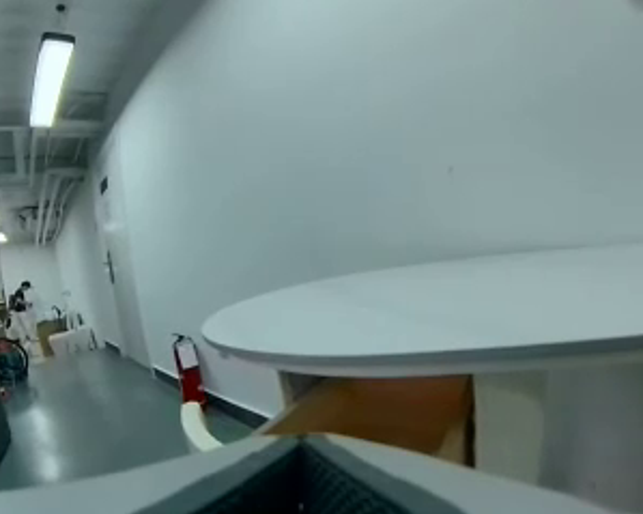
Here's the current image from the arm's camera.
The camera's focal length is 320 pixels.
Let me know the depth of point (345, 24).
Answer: 87.2 cm.
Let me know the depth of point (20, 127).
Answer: 215.9 cm.
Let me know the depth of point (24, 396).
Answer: 210.3 cm.
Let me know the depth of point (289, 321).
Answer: 36.5 cm.
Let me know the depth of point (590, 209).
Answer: 55.6 cm.
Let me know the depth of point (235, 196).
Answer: 132.1 cm.
